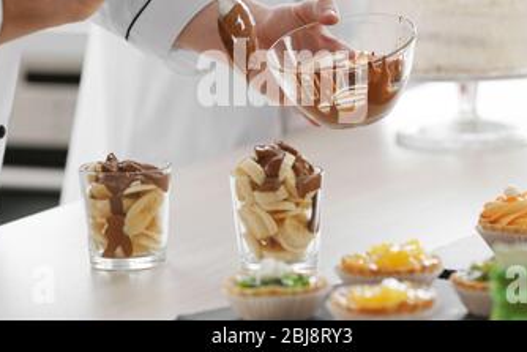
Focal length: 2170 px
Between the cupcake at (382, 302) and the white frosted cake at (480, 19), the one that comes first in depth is the cupcake.
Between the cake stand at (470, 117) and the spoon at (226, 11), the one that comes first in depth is the spoon.
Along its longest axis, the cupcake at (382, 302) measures 0.09 meters.
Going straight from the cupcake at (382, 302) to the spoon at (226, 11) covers 0.43 meters.
